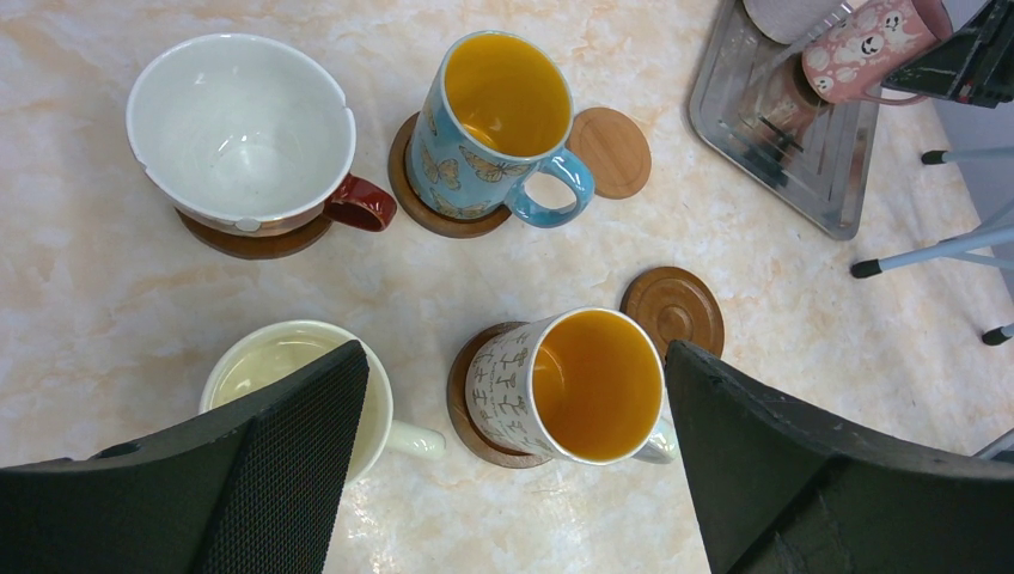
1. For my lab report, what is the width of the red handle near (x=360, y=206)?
3.6 cm.
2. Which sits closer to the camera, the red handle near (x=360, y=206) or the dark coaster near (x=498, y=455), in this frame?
The red handle.
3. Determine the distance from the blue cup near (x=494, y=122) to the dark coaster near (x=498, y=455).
23.9 cm.
